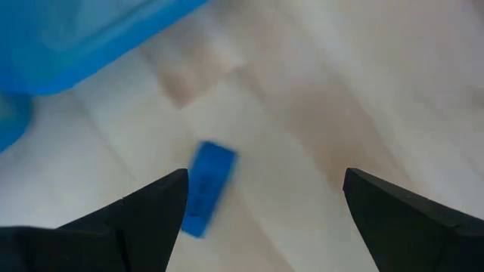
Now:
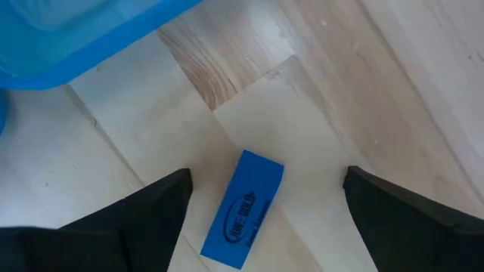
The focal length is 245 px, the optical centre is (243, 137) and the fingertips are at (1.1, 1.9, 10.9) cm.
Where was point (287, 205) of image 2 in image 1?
[241, 187]
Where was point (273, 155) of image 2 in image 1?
[227, 145]
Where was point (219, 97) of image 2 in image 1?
[185, 100]
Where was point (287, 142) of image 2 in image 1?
[238, 134]
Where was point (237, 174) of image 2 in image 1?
[200, 158]
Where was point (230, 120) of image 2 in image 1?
[193, 117]
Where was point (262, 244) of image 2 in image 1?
[219, 218]
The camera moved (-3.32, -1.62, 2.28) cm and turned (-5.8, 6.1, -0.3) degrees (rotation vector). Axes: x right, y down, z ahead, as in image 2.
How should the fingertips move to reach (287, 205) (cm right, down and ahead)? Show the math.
Match in image 1: (241, 187)
Lens distortion: small
Without the rotation = (241, 187) rotated by (5.8, -6.1, 0.3) degrees = (215, 162)
Shift in x = 215 - 287 = -72 px
Pixels from centre = 215 - 243 = -28 px
Depth = (focal length * move right - pixels from centre * move ahead) / shift = (245 * (-3.32) - (-28) * 2.28) / (-72) = (-813.4 - (-63.84)) / (-72) = -749.56 / (-72) = 10.4 cm
Right of the camera = (x - centre x) * depth / focal length = (287 - 243) * 10.4 / 245 = 1.9 cm
Down from the camera = (y - centre y) * depth / focal length = (205 - 137) * 10.4 / 245 = 2.9 cm
From the fingertips = (right, down, depth) - fingertips = (1.9, 2.9, 10.4) - (1.1, 1.9, 10.9) = (0.8, 1.0, -0.5) cm
Between the fingers? yes
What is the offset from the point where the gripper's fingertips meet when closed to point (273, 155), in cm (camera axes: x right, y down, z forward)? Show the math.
Match in image 1: (227, 145)
Lens distortion: small
Without the rotation = (227, 145) rotated by (5.8, -6.1, 0.3) degrees = (200, 120)
Shift in x = 200 - 273 = -73 px
Pixels from centre = 200 - 243 = -43 px
Depth = (focal length * move right - pixels from centre * move ahead) / shift = (245 * (-3.32) - (-43) * 2.28) / (-73) = (-813.4 - (-98.04)) / (-73) = -715.36 / (-73) = 9.8 cm
Right of the camera = (x - centre x) * depth / focal length = (273 - 243) * 9.8 / 245 = 1.2 cm
Down from the camera = (y - centre y) * depth / focal length = (155 - 137) * 9.8 / 245 = 0.7 cm
From the fingertips = (right, down, depth) - fingertips = (1.2, 0.7, 9.8) - (1.1, 1.9, 10.9) = (0.1, -1.2, -1.1) cm
Between the fingers? maybe
